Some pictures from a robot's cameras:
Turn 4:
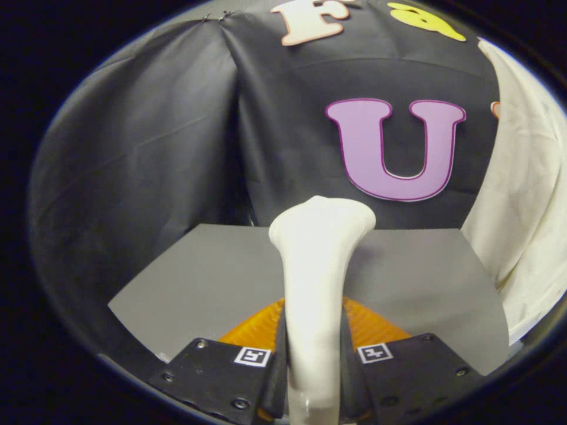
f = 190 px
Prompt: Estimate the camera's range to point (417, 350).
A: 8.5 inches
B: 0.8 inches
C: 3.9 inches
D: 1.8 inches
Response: D

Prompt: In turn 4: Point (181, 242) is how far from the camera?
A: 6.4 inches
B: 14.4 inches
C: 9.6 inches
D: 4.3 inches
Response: B

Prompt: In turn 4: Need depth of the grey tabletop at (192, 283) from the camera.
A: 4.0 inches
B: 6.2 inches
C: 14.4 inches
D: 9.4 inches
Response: D

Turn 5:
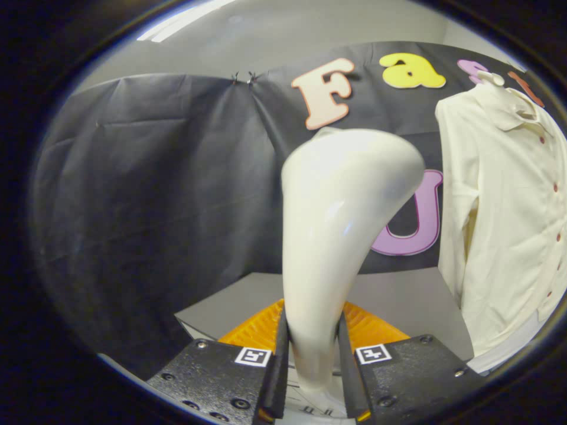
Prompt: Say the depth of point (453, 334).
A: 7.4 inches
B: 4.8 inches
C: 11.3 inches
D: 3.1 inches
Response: B

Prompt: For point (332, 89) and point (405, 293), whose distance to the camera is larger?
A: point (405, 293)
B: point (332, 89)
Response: B

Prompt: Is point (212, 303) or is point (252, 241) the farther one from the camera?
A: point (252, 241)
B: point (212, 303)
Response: A

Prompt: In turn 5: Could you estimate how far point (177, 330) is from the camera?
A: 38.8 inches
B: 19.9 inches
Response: B

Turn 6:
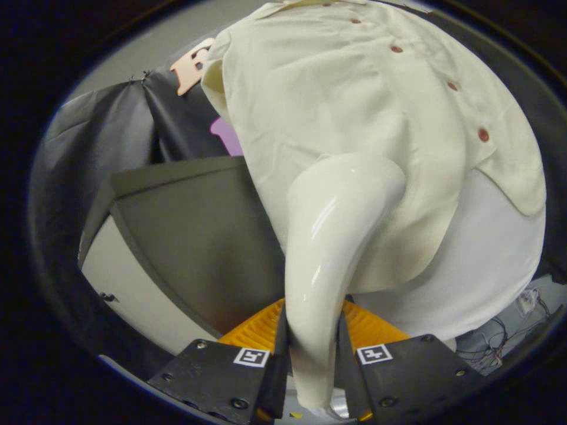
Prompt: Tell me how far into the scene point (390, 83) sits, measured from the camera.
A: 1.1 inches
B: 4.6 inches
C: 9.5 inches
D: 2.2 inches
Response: B

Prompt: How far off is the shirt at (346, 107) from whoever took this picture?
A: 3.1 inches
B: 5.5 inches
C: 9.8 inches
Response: B

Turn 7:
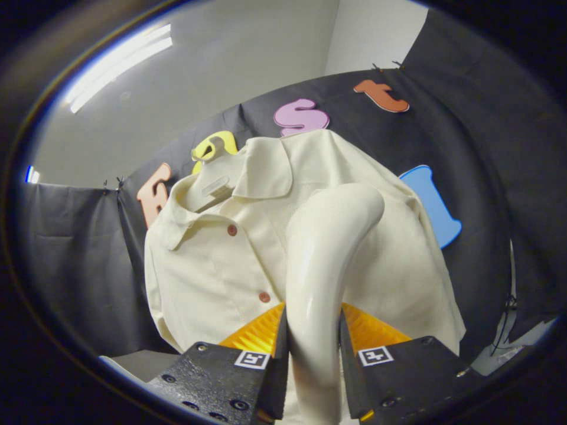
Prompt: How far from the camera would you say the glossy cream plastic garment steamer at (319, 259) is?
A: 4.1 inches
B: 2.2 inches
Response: A

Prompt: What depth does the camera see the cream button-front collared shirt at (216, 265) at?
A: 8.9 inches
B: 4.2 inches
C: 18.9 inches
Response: A

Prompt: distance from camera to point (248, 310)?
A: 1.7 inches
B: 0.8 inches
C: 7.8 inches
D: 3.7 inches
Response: C

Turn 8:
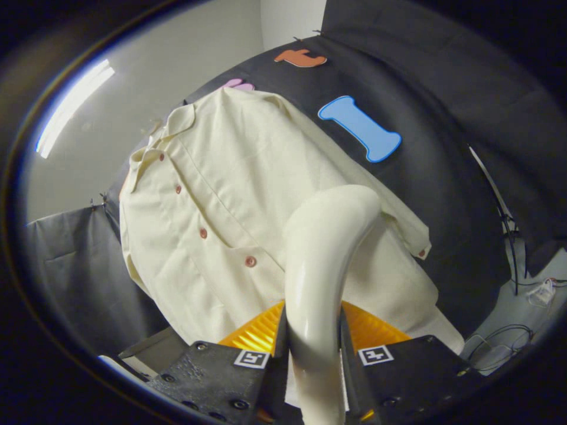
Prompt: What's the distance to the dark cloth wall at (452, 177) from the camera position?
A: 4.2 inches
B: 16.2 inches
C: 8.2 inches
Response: B

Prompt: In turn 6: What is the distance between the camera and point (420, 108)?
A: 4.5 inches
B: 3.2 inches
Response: A

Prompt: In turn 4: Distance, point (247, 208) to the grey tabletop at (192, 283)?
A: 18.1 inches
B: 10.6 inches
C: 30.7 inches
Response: A

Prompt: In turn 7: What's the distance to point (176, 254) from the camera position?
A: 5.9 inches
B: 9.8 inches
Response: B

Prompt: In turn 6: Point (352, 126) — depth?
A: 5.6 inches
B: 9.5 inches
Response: A

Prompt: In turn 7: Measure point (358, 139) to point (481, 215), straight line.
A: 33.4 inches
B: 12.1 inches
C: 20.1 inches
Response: C

